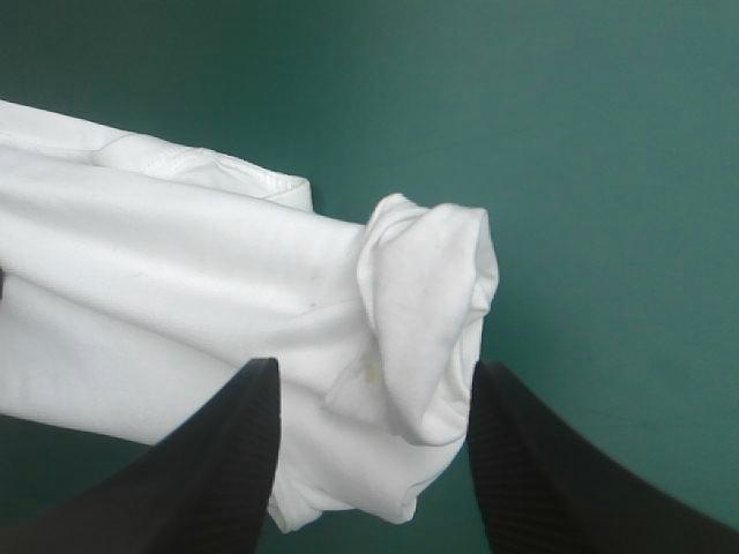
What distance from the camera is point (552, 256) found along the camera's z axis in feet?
0.774

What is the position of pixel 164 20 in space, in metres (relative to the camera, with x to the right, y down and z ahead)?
(-0.094, -0.107, 0.267)

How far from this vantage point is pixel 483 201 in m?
0.241

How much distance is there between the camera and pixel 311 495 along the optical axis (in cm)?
22.5

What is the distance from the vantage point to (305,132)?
10.04 inches

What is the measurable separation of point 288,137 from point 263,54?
0.040m

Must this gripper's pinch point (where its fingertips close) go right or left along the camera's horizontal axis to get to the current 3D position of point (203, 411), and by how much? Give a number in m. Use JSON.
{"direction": "left", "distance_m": 0.028}

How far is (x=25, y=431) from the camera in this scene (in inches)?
10.64

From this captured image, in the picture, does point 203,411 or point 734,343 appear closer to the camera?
point 203,411

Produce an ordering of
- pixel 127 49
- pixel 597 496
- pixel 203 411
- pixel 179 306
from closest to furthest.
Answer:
pixel 597 496
pixel 203 411
pixel 179 306
pixel 127 49

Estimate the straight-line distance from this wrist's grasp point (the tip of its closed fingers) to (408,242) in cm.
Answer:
7.0

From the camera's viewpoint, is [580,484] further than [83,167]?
No

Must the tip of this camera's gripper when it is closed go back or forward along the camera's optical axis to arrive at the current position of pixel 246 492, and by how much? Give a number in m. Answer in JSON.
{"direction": "back", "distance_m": 0.027}

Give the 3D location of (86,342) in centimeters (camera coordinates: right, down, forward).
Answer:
(-11.9, 3.9, 24.3)

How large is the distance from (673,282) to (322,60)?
0.569 ft

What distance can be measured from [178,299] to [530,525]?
6.78 inches

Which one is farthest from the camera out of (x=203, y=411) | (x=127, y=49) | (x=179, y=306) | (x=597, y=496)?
(x=127, y=49)

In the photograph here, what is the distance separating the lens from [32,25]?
0.912ft

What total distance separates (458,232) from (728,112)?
132 millimetres

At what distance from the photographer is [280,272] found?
21.5cm

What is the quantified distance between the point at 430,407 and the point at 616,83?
0.153 m

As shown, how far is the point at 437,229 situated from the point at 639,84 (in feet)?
0.387

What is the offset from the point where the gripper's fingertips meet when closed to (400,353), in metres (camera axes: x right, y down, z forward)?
(0.009, 0.000, 0.053)

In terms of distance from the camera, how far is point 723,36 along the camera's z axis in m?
0.228

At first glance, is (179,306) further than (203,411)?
Yes

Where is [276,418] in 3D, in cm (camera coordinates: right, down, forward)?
(-1.8, 3.4, 11.6)

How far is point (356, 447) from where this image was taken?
212 mm
